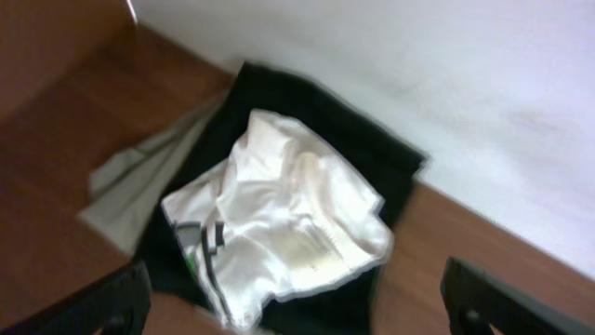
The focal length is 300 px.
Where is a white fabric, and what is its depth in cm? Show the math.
Position in the image: (294, 203)
Endpoints: (190, 251), (354, 169)
Apparent span = √((354 - 190)² + (251 - 169)²) = 183 px
Actual span ≈ 18.2 cm
Depth = focal length · actual span / apparent span = 300 · 18.2 / 183 = 29.8 cm
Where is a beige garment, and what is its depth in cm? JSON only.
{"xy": [128, 181], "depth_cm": 33.5}
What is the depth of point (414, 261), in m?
0.384
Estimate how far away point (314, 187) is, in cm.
31.1
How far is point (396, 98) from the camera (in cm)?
34.2
